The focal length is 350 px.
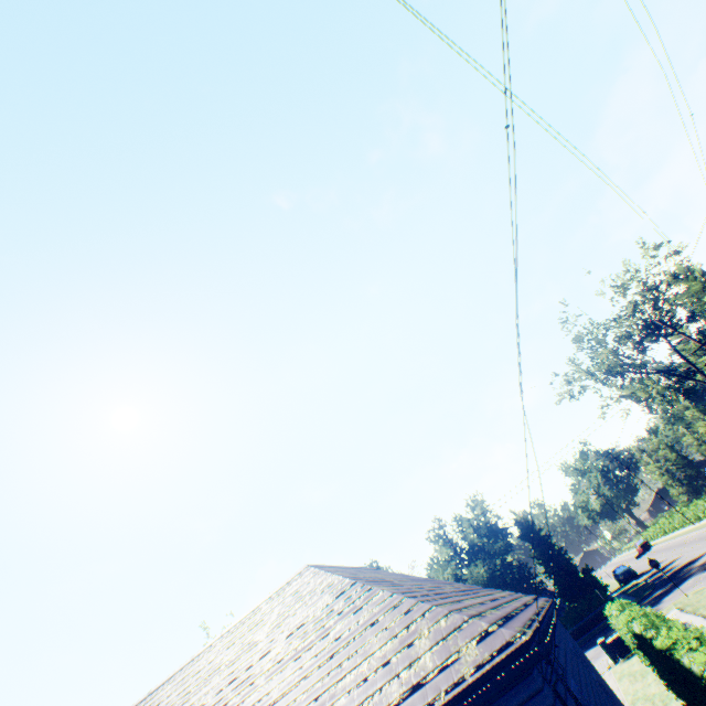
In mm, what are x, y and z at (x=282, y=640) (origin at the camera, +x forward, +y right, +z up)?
(8523, -1691, -6939)

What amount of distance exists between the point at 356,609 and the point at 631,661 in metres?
17.7

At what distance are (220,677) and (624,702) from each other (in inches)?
568

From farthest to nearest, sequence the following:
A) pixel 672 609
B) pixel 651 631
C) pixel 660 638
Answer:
pixel 672 609
pixel 651 631
pixel 660 638

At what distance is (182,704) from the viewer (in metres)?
9.43

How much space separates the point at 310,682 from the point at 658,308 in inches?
1787

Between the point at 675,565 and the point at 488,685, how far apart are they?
38.9m

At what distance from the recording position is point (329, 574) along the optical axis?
977 centimetres

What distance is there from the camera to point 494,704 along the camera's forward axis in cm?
441

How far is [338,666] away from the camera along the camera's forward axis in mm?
6359

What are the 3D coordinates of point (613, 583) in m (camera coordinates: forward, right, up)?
(49.19, 36.35, -32.05)

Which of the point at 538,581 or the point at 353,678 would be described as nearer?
the point at 353,678

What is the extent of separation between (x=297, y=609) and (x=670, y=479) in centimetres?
9420

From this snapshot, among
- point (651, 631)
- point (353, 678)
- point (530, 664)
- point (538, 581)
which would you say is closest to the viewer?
point (530, 664)

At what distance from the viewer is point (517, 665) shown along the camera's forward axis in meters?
4.16

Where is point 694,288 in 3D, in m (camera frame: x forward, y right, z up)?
(22.58, 21.84, 4.13)

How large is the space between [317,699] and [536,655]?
4.11 metres

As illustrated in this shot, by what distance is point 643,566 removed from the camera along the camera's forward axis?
4391 cm

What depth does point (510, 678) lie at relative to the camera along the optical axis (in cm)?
415

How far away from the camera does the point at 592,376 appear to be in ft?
135

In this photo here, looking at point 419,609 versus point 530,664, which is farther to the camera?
point 419,609

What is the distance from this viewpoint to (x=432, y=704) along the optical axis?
451 cm

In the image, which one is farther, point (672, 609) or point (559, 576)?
point (559, 576)
